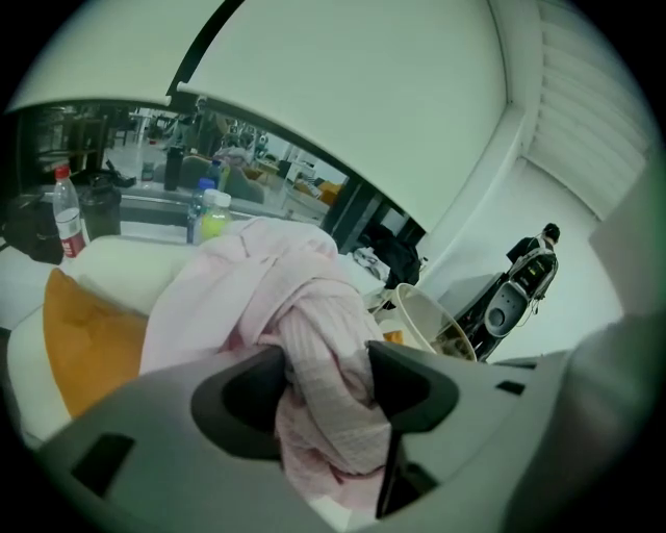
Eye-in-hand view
deeper object, the spot at (465,255) vs the spot at (408,240) = spot at (465,255)
farther from lens, the spot at (336,155) or the spot at (201,208) = spot at (336,155)
the spot at (344,187) camera range (feet) = 2.7
the spot at (479,240) distance to camera (feet) = 5.1
distance the spot at (465,255) to the spot at (201,208) (feet) = 8.0
depth reading for the spot at (454,272) (feet) = 5.8
straight-line distance the spot at (344,187) to the spot at (408,240) (feet) = 3.0
